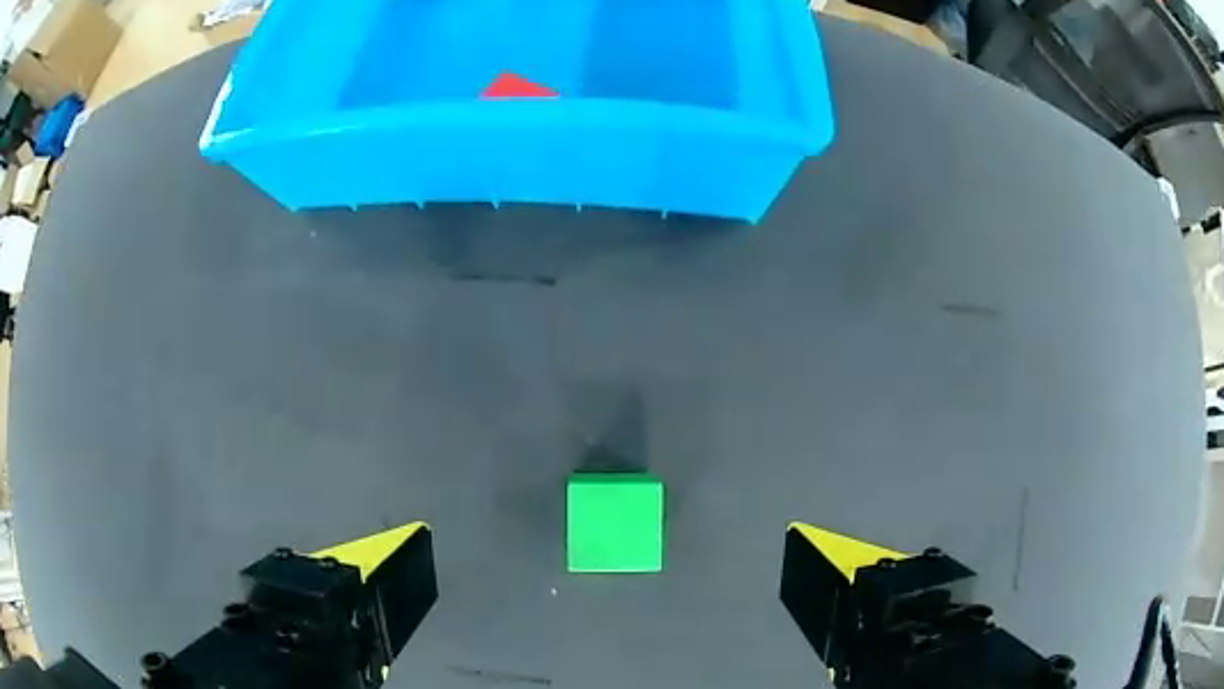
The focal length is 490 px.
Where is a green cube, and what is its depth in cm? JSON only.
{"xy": [614, 508], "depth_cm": 14.2}
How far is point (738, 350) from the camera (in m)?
0.179
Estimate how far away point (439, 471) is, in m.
0.168
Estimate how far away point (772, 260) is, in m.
0.185
